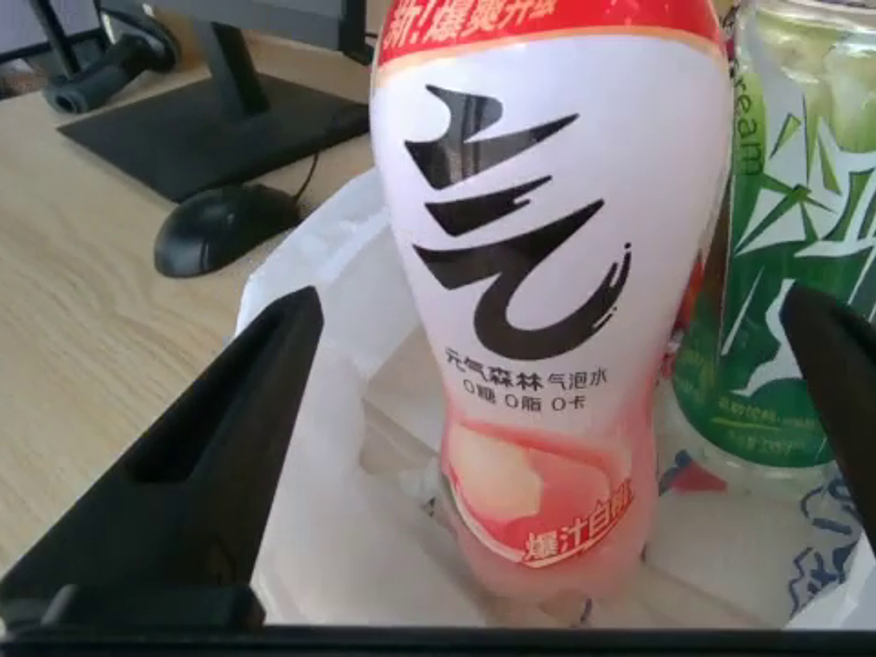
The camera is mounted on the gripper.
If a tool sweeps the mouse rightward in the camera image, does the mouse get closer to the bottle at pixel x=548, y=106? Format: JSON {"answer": "yes"}
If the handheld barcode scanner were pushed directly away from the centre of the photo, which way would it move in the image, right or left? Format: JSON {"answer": "left"}
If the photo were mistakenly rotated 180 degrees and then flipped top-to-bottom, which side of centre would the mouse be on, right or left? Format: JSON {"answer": "right"}
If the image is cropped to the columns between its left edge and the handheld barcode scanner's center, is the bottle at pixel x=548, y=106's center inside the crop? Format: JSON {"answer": "no"}
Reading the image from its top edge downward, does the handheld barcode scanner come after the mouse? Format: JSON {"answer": "yes"}
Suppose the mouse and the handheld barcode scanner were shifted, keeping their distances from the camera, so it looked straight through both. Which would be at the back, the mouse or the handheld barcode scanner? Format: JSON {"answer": "the mouse"}
